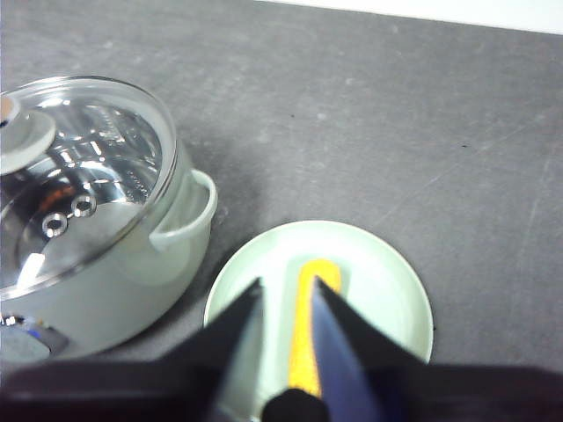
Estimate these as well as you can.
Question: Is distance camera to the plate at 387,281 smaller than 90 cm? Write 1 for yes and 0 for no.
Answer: 1

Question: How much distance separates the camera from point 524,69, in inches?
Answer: About 22.5 in.

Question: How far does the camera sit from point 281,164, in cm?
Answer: I'd estimate 49.5 cm.

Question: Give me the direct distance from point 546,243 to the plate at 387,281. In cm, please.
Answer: That's roughly 17.2 cm.

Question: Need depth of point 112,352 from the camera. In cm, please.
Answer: The camera is 36.7 cm from point 112,352.

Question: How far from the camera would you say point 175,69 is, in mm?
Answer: Maybe 630 mm.

